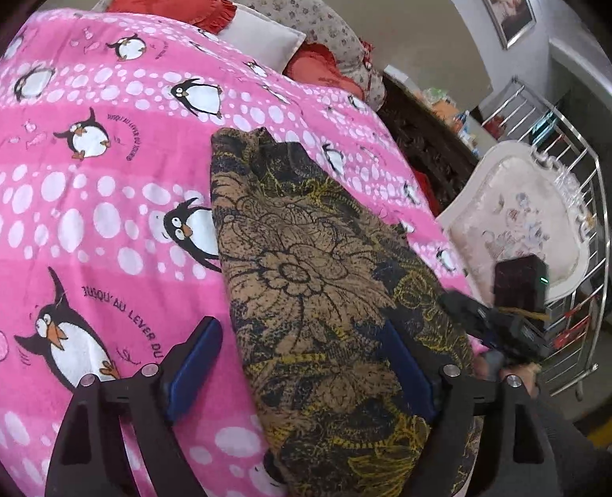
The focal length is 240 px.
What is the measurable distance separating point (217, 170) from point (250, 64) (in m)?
0.320

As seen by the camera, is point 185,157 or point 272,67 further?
point 272,67

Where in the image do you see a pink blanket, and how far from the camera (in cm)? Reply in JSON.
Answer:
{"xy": [105, 211], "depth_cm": 9.4}

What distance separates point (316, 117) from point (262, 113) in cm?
10.6

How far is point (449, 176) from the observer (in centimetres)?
94.1

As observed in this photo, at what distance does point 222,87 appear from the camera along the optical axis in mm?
198

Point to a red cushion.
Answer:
(177, 6)

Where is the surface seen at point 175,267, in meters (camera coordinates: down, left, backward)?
(0.009, 0.065, -0.108)

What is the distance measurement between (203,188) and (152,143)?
2.13 inches

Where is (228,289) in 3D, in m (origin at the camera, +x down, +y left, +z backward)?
(0.019, 0.036, -0.106)

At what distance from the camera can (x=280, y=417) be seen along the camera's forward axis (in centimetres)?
7.5

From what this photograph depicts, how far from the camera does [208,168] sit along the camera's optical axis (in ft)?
0.515

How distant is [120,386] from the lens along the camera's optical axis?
0.176ft

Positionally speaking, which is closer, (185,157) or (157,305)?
(157,305)

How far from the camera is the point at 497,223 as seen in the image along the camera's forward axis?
20.53 inches

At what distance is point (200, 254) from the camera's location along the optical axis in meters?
0.121

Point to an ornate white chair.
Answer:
(516,224)

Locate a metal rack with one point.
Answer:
(571, 157)

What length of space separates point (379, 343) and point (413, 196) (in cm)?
36.9

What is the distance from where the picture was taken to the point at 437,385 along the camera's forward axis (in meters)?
0.065

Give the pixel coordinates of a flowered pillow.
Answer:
(326, 22)

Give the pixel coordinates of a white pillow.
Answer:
[260,38]
